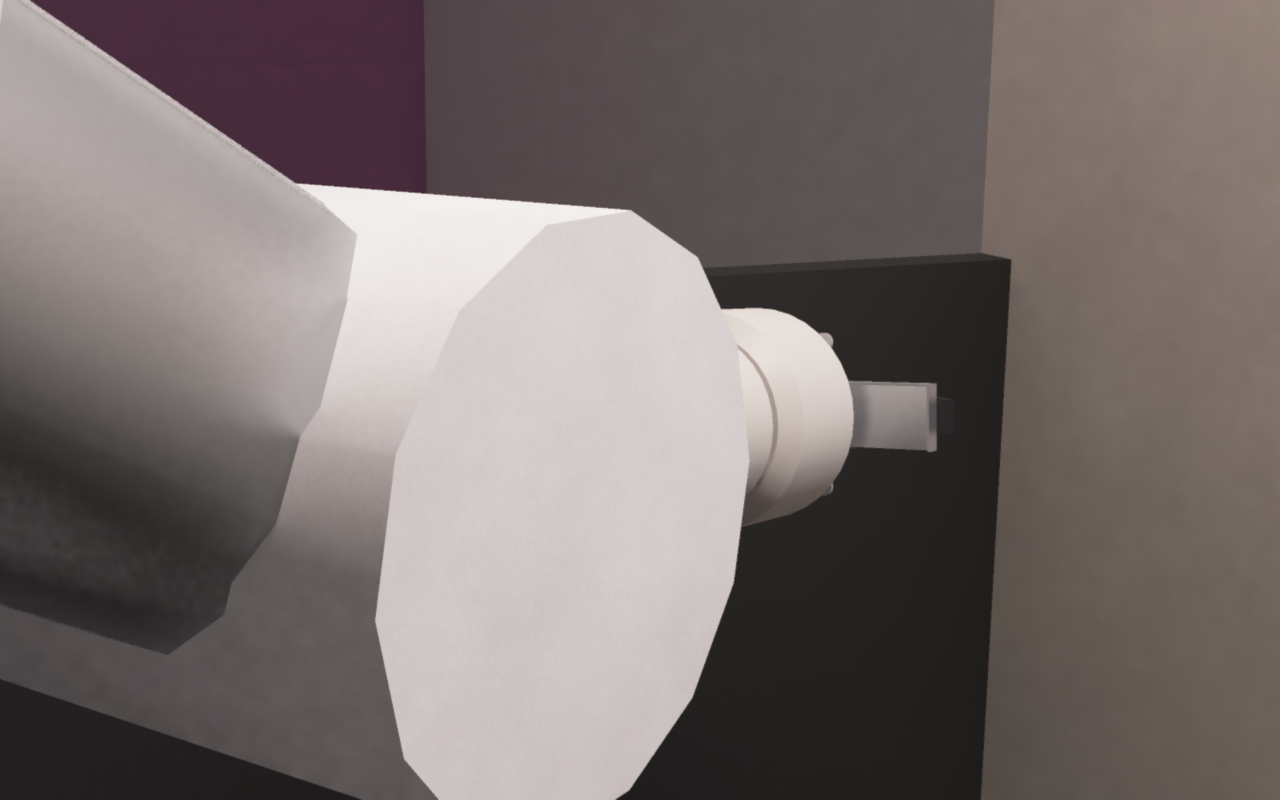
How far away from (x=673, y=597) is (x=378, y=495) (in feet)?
0.279

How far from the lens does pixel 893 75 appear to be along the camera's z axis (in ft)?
10.730

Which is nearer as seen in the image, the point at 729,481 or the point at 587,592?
the point at 587,592

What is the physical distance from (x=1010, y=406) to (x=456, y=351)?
46.0 cm

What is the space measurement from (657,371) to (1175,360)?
342 millimetres

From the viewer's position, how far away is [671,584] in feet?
1.031

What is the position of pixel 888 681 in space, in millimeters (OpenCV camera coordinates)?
(99, 113, 687)

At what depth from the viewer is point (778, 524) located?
650 mm

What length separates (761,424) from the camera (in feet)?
1.353

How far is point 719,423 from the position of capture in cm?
32.2

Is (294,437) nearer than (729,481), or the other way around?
(294,437)

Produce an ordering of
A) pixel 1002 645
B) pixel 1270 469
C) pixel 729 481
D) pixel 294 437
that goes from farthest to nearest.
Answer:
pixel 1002 645 > pixel 1270 469 > pixel 729 481 > pixel 294 437

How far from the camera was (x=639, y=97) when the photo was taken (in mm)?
3746

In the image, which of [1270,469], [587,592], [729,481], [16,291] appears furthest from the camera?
[1270,469]

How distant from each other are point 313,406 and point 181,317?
0.029 metres

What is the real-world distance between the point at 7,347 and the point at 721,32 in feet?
11.272

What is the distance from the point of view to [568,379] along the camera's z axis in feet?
0.913

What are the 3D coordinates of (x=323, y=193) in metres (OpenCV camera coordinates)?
(-0.057, -0.037, 0.311)

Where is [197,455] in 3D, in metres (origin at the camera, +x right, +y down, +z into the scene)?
(-0.062, 0.008, 0.241)

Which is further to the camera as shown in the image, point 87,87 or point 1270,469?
point 1270,469

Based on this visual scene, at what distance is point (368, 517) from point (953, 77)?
305.8 cm

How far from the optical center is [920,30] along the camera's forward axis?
3213mm

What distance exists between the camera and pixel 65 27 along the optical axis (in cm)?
24.5
